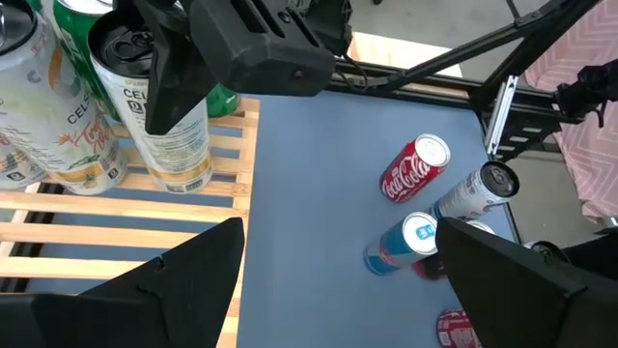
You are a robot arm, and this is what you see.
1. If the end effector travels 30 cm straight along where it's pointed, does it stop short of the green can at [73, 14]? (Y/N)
N
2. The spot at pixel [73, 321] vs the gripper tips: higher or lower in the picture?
lower
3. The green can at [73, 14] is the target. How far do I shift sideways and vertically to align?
left 18.2 cm and up 8.9 cm
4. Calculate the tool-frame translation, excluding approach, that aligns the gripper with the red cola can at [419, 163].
right 13.8 cm and down 7.6 cm
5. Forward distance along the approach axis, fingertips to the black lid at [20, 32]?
7.8 cm
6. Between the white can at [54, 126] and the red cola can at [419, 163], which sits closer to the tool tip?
the white can
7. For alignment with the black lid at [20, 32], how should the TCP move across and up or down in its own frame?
left 16.0 cm and up 7.1 cm
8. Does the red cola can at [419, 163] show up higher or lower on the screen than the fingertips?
higher
